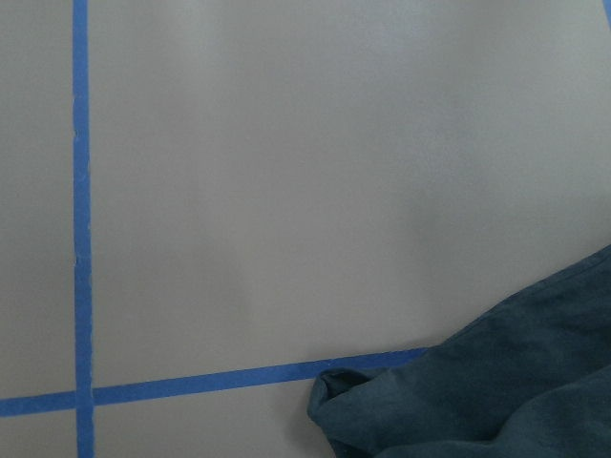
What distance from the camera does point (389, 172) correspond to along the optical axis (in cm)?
30.3

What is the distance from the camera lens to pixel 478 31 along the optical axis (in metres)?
0.333

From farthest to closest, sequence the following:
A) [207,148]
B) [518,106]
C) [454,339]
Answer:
[518,106]
[207,148]
[454,339]

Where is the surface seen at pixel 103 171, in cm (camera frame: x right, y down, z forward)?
(-13.1, -3.9, 28.7)

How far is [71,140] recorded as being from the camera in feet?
0.951

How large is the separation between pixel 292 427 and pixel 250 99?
214mm

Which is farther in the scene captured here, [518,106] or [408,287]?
[518,106]

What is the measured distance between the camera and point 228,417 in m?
0.264

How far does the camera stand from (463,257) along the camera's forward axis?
0.296 metres

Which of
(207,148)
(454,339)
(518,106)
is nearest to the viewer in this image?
(454,339)

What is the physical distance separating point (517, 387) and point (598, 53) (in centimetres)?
25.9

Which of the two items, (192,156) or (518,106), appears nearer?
(192,156)

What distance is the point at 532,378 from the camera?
27.1 cm

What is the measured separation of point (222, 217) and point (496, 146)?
197 millimetres

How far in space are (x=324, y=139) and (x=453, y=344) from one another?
0.157 metres

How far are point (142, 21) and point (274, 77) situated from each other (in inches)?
3.99

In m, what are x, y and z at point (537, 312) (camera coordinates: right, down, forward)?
(0.148, 0.052, 0.284)

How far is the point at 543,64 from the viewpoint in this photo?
13.06 inches

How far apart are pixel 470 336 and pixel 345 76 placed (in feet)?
0.636

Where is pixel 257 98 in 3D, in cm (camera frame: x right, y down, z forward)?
(-3.3, -9.2, 30.6)

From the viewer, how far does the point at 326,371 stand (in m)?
0.267

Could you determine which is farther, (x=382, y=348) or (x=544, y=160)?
(x=544, y=160)

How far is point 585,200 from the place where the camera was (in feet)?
1.023
